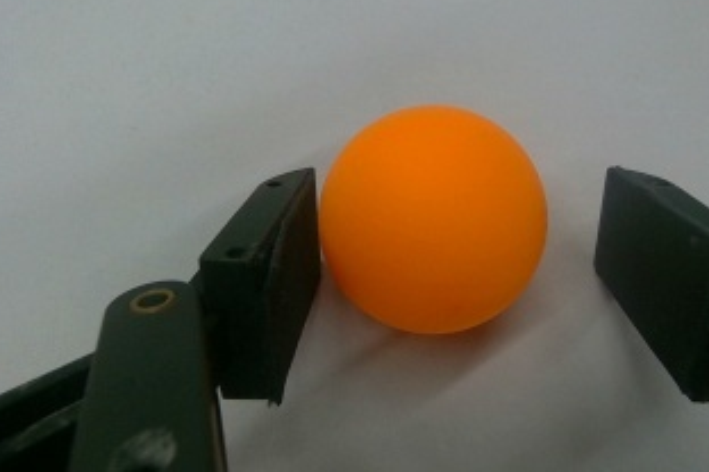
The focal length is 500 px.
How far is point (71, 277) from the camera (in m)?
0.107
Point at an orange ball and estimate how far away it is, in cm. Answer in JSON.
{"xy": [435, 198], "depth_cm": 7.6}
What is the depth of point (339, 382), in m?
0.096
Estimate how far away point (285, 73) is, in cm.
13.3
